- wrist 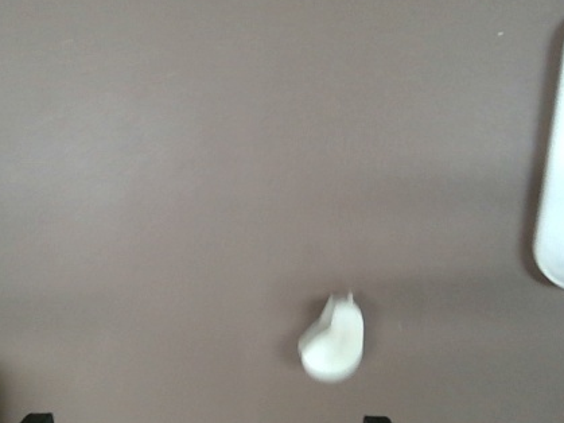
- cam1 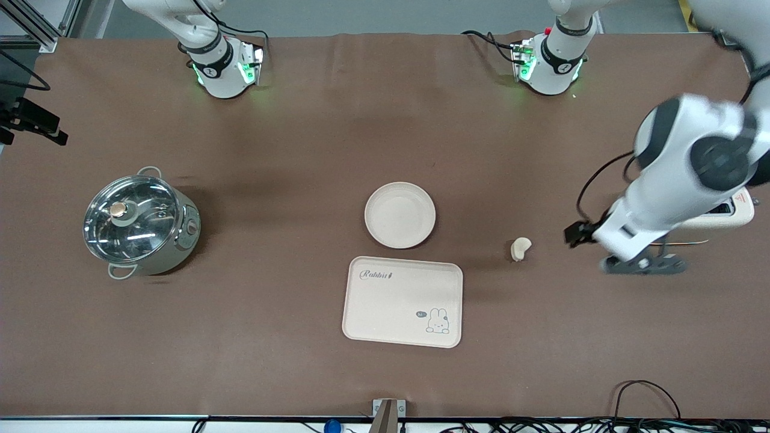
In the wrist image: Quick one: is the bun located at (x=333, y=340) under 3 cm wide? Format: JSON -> {"answer": false}
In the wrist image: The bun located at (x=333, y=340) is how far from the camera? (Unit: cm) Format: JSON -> {"answer_cm": 41.9}
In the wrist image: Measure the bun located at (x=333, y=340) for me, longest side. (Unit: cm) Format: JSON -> {"answer_cm": 6.9}
